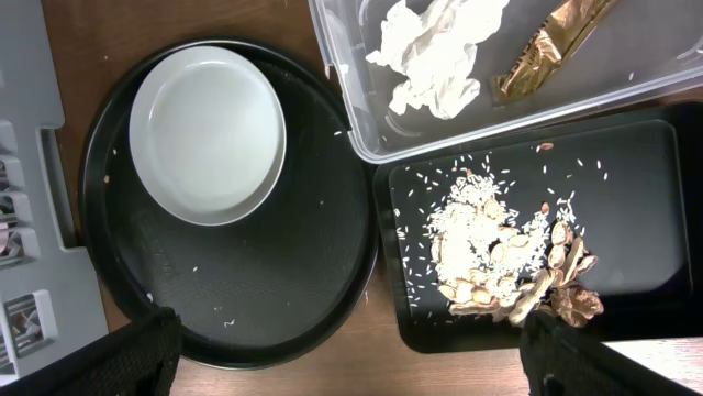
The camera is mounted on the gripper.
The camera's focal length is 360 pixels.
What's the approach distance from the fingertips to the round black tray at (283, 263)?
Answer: Approximately 0.257m.
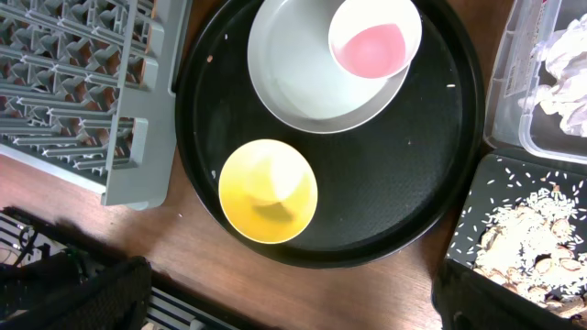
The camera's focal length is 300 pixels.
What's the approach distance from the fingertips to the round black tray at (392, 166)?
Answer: Approximately 0.244m.
